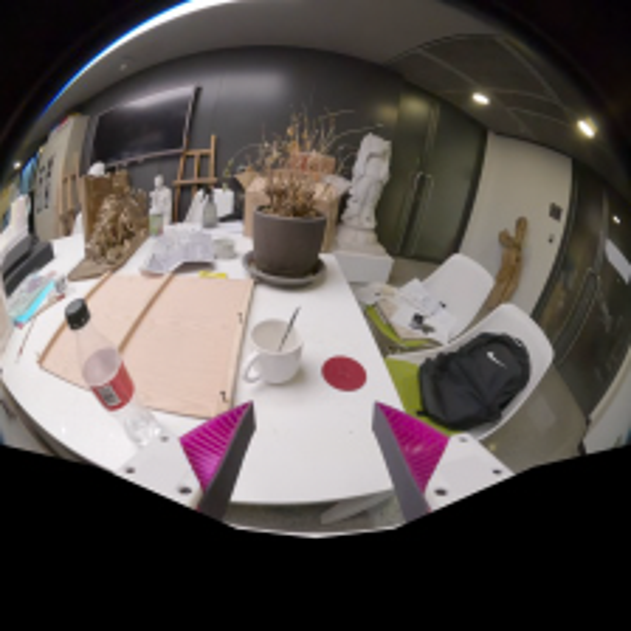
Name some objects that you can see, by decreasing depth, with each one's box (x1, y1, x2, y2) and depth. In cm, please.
- wooden sculpture: [485, 217, 527, 313]; 247.4 cm
- wooden easel: [172, 135, 217, 223]; 207.7 cm
- white statue: [338, 135, 392, 254]; 203.9 cm
- white statue: [149, 175, 172, 225]; 190.8 cm
- white chair: [366, 254, 493, 352]; 119.3 cm
- plastic bottle: [203, 189, 217, 228]; 106.3 cm
- cardboard box: [242, 175, 341, 254]; 85.9 cm
- black backpack: [420, 332, 530, 431]; 70.3 cm
- gray plant pot: [254, 208, 327, 279]; 65.2 cm
- red round coaster: [321, 358, 366, 392]; 47.5 cm
- wooden board: [39, 276, 254, 417]; 46.5 cm
- white mug: [242, 318, 304, 383]; 37.8 cm

